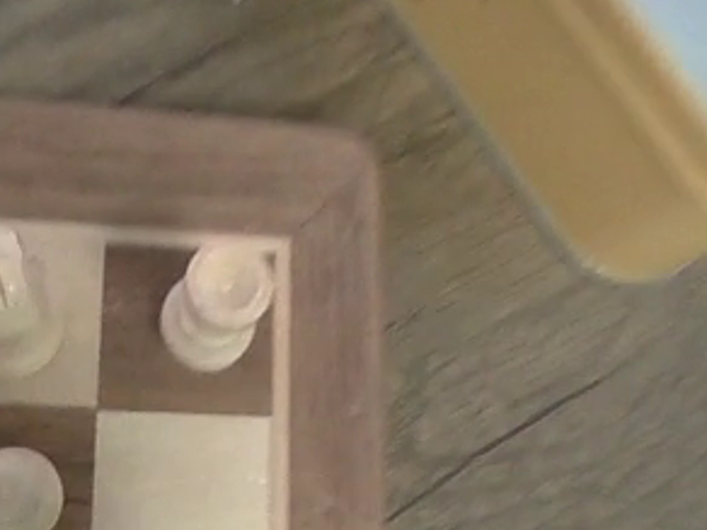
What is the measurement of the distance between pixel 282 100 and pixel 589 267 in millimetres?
78

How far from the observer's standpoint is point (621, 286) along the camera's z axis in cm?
22.3

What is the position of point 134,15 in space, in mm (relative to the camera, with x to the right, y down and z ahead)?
(-48, -54, 207)

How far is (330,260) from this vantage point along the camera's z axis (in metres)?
0.178

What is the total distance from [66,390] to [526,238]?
110 millimetres

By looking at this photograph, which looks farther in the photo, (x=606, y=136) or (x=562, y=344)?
(x=562, y=344)

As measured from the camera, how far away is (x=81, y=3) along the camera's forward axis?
205 millimetres

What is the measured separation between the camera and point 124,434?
0.521 feet

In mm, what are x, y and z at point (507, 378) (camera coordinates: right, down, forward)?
(33, 25, 209)

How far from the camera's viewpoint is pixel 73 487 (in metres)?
0.154

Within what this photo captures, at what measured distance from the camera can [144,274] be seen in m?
0.167

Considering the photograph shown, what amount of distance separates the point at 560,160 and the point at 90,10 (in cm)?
10.4

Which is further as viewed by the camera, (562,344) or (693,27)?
(693,27)

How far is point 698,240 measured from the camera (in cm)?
19.1

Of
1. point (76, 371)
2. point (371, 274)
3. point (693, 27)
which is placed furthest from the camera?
point (693, 27)

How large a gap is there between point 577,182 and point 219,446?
0.306ft

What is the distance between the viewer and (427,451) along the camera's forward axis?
7.87 inches

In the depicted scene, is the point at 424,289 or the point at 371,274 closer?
the point at 371,274

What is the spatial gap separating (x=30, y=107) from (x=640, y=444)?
5.75 inches

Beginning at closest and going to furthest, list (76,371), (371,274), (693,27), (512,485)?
1. (76,371)
2. (371,274)
3. (512,485)
4. (693,27)

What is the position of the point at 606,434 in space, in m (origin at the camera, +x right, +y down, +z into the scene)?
(0.055, 0.037, 0.212)

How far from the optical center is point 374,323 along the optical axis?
0.581 feet
